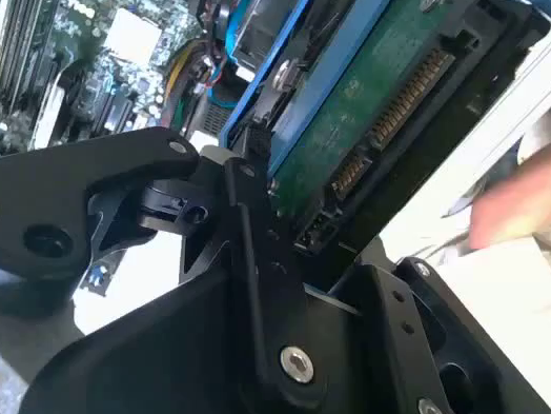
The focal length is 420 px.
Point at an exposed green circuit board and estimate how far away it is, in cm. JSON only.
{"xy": [370, 80], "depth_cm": 11.4}
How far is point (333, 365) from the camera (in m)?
0.078
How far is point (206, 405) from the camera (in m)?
0.058
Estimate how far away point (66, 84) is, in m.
0.373
